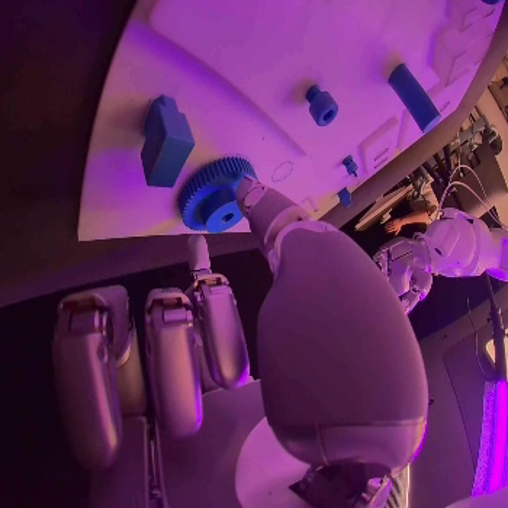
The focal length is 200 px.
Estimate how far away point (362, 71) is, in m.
0.082
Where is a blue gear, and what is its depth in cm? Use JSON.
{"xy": [208, 201], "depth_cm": 12.8}
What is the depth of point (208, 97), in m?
0.076
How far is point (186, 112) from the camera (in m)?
0.077
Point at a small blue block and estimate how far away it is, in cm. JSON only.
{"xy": [169, 142], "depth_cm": 5.9}
